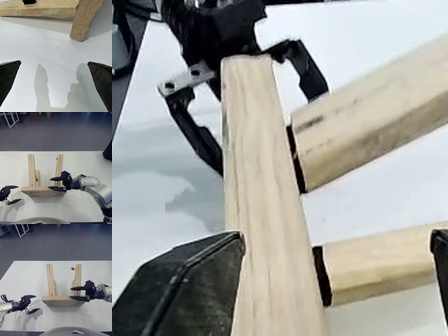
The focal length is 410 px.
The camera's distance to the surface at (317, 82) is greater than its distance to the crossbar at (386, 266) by 3.9in.
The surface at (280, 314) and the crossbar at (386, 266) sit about 5.8in from each other.
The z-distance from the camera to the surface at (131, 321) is 2.5in.
